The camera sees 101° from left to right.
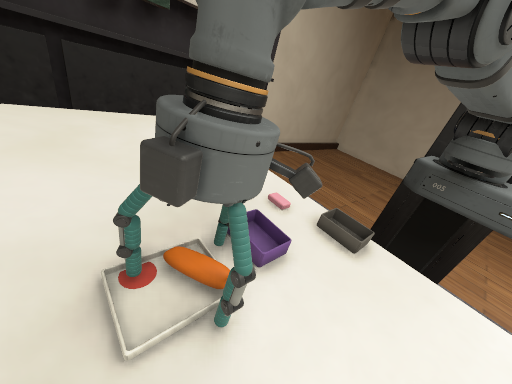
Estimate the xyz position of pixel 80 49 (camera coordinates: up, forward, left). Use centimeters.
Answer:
(80.2, 117.9, 98.8)

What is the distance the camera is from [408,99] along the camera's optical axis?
11.817 ft

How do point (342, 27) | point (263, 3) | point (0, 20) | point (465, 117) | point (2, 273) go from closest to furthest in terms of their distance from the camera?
1. point (263, 3)
2. point (2, 273)
3. point (465, 117)
4. point (0, 20)
5. point (342, 27)

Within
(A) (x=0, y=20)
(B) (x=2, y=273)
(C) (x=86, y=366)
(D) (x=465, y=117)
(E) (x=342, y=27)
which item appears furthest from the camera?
(E) (x=342, y=27)

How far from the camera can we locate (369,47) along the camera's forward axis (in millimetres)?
3653

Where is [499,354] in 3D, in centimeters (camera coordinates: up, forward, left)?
(-21.6, 27.8, -32.3)

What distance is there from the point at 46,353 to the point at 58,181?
0.289m

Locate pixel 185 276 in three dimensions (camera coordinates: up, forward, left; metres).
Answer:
(-0.105, 0.259, 0.087)

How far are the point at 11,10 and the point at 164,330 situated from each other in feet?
5.242

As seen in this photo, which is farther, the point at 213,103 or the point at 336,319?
the point at 336,319

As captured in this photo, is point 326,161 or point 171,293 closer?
point 171,293

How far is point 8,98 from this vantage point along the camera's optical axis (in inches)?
43.57

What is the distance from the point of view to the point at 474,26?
0.601 ft

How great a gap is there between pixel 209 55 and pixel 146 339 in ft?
0.794

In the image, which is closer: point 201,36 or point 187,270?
point 201,36

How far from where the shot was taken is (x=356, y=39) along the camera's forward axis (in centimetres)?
333.1

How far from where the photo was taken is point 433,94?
3356 mm

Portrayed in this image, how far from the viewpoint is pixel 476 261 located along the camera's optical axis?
76.77 inches

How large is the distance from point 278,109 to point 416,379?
10.344ft

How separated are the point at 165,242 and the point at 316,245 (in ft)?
0.832

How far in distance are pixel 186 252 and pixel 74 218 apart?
18.1 centimetres

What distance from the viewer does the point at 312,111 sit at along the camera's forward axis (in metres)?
3.571

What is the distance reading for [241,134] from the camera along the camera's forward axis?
5.35 inches
